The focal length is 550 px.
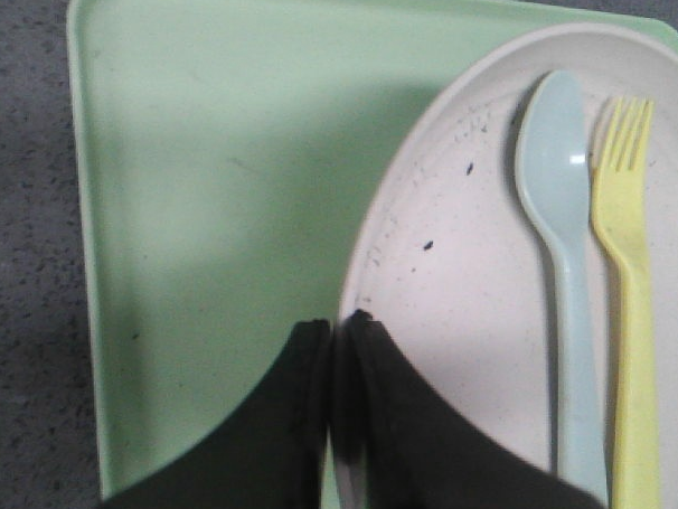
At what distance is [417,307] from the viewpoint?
6.27 inches

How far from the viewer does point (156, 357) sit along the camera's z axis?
0.662ft

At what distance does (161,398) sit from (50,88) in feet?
0.407

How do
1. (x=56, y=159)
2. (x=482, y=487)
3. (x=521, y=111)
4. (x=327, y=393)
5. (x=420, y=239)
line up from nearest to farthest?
1. (x=482, y=487)
2. (x=327, y=393)
3. (x=420, y=239)
4. (x=521, y=111)
5. (x=56, y=159)

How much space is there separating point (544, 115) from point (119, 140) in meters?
0.157

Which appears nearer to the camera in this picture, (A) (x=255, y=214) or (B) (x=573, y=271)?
(B) (x=573, y=271)

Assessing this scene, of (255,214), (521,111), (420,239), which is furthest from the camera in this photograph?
(255,214)

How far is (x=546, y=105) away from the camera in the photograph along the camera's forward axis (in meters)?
0.181

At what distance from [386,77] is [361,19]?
0.033 meters

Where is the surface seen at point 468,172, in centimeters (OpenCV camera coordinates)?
(4.0, -2.6, 17.1)

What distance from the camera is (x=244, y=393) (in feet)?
0.694

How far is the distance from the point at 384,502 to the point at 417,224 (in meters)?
0.096

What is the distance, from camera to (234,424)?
7.9 centimetres

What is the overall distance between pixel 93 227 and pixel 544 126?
0.518 feet

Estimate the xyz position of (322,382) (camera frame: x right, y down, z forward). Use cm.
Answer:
(-0.3, 2.4, 10.4)

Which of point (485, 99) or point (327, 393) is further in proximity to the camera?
point (485, 99)

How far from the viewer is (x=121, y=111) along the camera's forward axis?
0.215m

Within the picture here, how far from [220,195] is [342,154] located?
0.200ft

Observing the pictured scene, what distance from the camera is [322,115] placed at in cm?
25.1

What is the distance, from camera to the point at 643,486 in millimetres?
192

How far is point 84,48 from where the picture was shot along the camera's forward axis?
209 millimetres

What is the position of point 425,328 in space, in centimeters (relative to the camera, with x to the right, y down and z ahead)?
(2.5, 2.1, 16.0)

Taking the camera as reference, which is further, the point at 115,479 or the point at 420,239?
the point at 115,479
